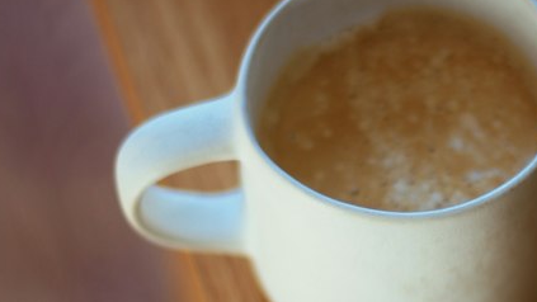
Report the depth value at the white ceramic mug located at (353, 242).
around 60.3cm
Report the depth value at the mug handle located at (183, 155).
around 62.5cm
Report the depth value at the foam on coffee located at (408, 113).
around 64.8cm
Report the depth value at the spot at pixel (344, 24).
around 65.6cm
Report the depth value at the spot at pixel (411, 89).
around 65.1cm
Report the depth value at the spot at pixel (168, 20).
around 75.1cm
